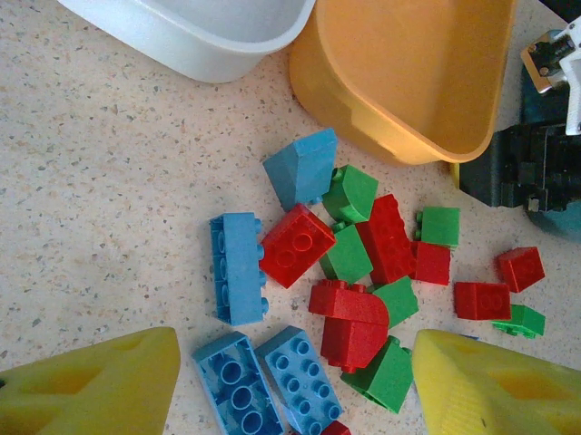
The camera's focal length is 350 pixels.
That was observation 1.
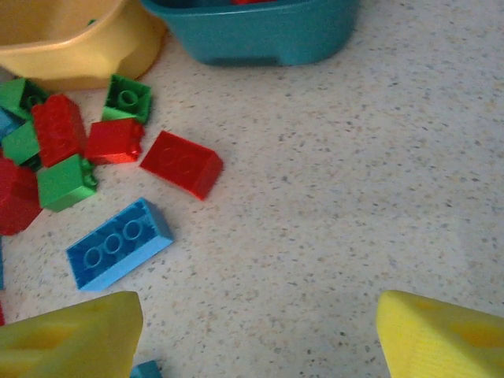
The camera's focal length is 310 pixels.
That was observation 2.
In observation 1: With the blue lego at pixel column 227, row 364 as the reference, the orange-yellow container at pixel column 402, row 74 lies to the right in the picture.
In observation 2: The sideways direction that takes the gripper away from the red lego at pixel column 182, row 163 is right.
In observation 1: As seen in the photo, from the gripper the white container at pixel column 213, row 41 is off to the left.
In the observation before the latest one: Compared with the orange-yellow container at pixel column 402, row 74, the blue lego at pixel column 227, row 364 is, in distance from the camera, closer.
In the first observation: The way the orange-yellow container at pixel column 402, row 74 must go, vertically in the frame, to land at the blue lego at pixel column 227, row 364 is down.
